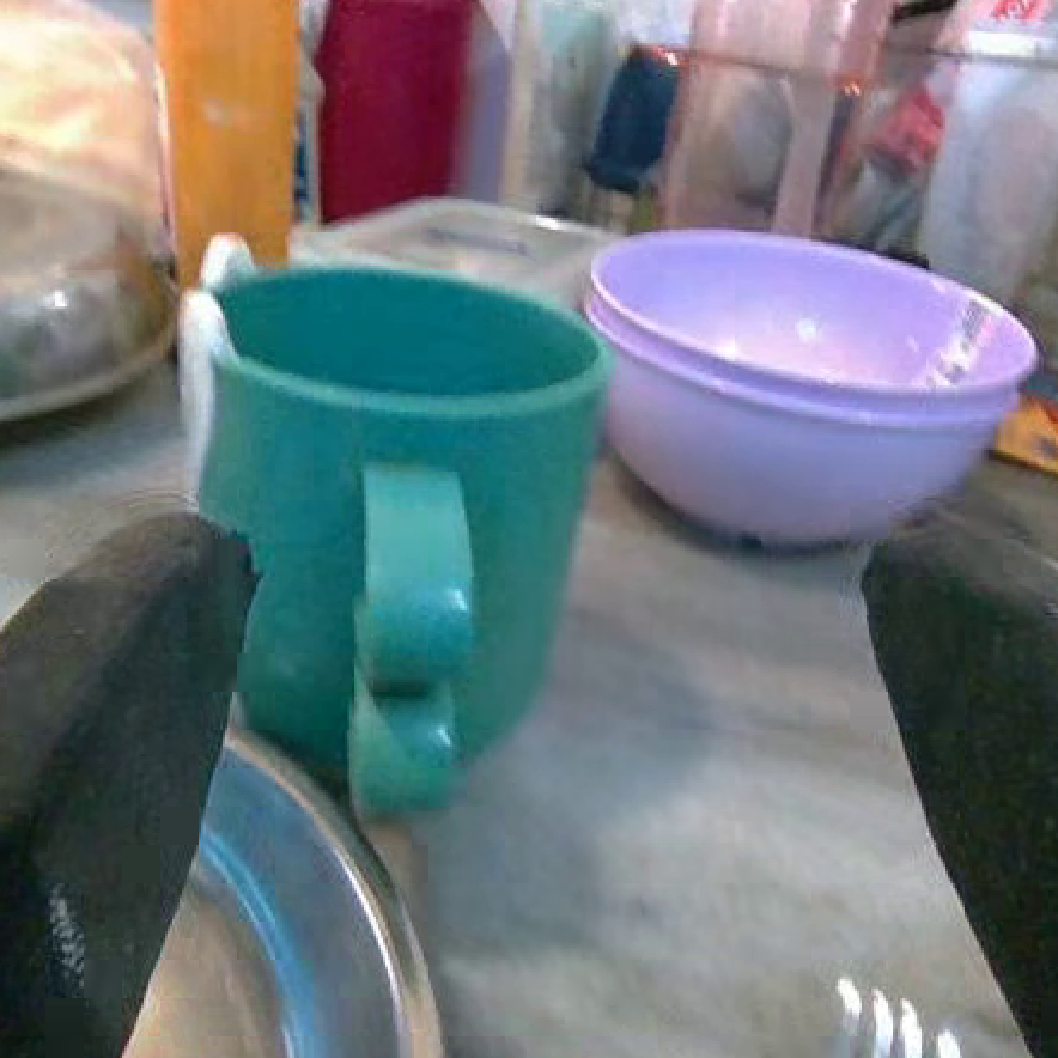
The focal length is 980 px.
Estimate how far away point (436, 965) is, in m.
0.171
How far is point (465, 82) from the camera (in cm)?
55.6
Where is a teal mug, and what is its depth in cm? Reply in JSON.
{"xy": [391, 537], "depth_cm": 14.2}
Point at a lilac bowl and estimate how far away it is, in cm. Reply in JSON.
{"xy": [805, 379], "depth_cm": 26.0}
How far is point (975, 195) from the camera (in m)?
0.459
